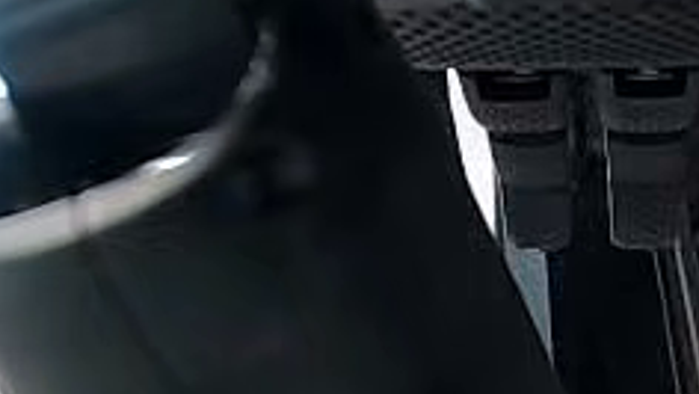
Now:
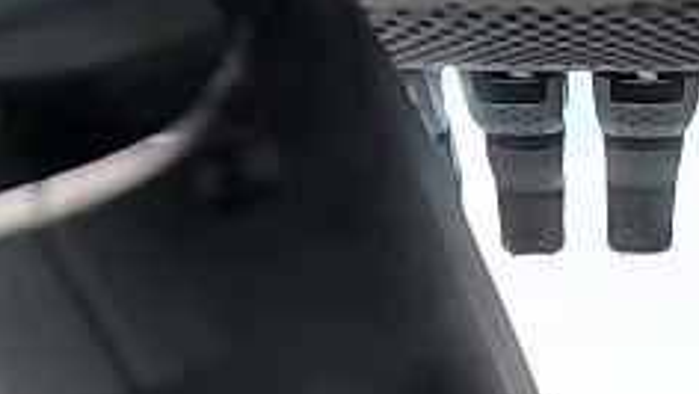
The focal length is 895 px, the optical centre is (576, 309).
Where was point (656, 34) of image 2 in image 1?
on the gripper
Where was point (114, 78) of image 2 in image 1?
on the gripper
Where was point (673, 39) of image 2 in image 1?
on the gripper
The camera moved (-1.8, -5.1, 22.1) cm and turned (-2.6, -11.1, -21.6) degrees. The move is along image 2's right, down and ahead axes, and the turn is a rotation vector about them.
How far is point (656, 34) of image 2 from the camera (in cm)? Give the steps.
Same point in image 1: it moves with the camera, so can't triangulate
Estimated depth ≈ 7.6 cm
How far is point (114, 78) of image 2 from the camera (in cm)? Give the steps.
Same point in image 1: it moves with the camera, so can't triangulate
Estimated depth ≈ 5.2 cm
